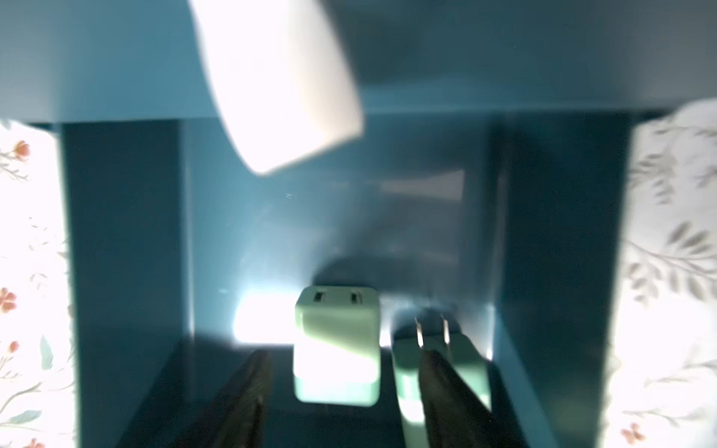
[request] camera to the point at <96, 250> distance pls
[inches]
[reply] Roughly 4.0 inches.
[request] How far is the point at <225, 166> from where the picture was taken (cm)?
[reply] 14.4 centimeters.
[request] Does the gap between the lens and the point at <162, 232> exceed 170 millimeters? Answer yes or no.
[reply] no
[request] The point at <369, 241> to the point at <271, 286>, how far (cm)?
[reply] Looks like 6.3 centimeters.
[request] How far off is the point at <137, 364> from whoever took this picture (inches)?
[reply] Around 4.8 inches.
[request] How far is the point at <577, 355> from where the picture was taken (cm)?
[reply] I'd say 8.9 centimeters.
